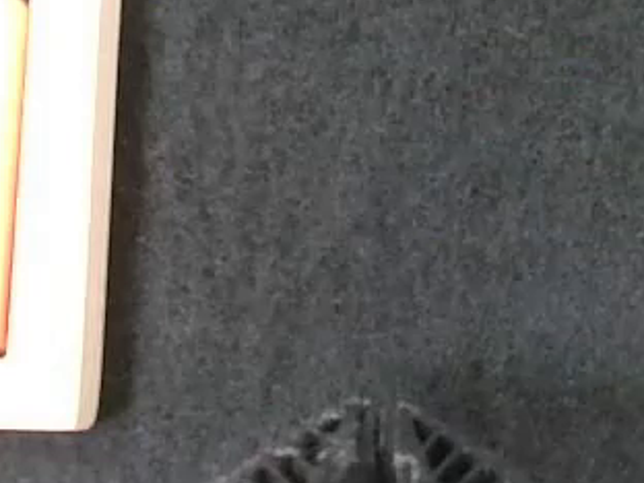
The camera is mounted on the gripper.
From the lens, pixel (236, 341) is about 16.2 cm away.
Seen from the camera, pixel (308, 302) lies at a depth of 16.1 cm.
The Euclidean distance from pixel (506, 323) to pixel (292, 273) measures 3.8 cm.
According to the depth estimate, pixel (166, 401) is 16.2 cm from the camera.
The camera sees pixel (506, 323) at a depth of 15.8 cm.
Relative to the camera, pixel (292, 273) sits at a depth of 16.1 cm.
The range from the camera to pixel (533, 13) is 16.2 cm.
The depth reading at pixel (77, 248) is 16.0 cm.
